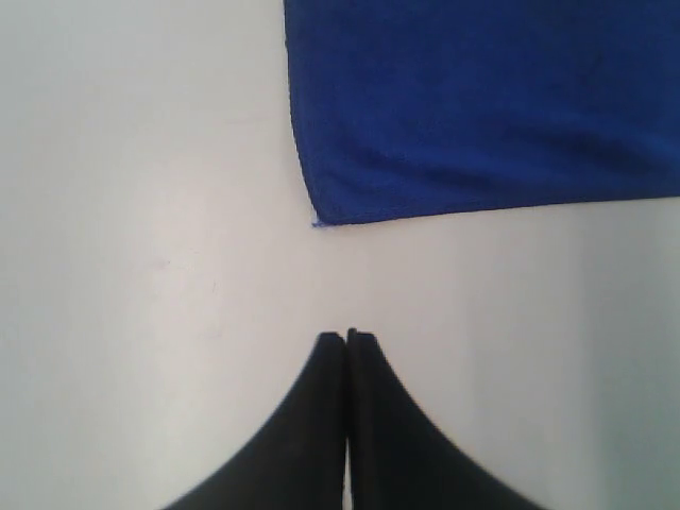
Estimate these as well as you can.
The z-distance from the camera to pixel (249,341) is 11.7 inches.
The direct distance between pixel (545,402) and pixel (140,92) works out to 11.8 inches.
The direct distance between pixel (363,309) and pixel (249,341) works out to 2.7 inches.
